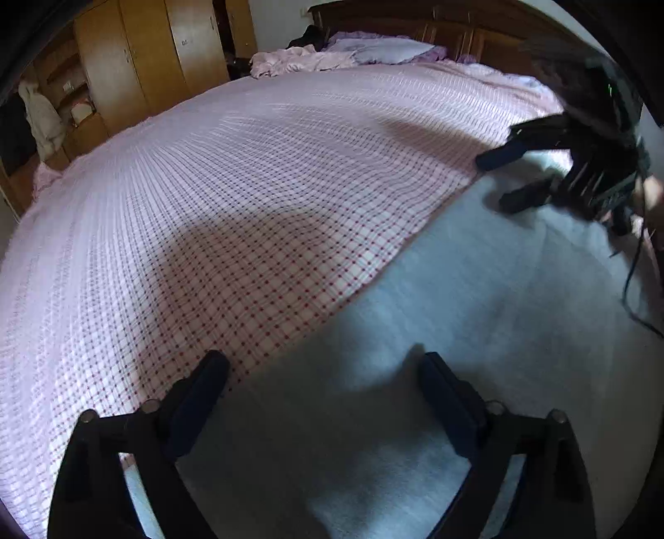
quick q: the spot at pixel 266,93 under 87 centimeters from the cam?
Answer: Yep.
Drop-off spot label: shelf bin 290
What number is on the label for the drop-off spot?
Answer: The label gives the number 290.
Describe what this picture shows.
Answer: A bed with a pink and white checked cover and a grey-blue cloth on it is seen from above a black gripper, with another black gripper at the right and wooden cupboards in the background.
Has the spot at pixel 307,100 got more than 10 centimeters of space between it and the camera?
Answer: Yep.
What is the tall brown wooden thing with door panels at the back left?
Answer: It is a wooden wardrobe or set of cupboards.
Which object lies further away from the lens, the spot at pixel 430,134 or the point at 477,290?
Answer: The spot at pixel 430,134.
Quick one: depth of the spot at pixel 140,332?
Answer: 12 centimeters.
